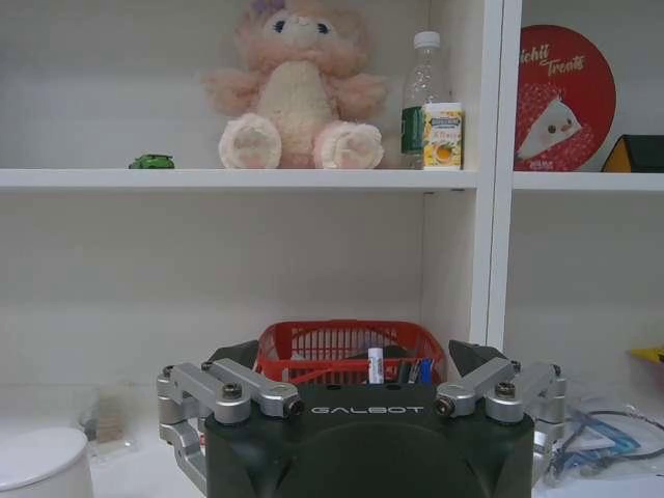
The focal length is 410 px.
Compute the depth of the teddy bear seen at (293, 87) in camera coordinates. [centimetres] 53 centimetres
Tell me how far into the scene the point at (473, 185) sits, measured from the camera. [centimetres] 43 centimetres
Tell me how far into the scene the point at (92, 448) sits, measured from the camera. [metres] 0.51 metres
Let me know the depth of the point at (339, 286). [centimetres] 69 centimetres
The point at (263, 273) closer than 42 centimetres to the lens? no
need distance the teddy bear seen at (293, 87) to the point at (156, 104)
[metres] 0.26 metres
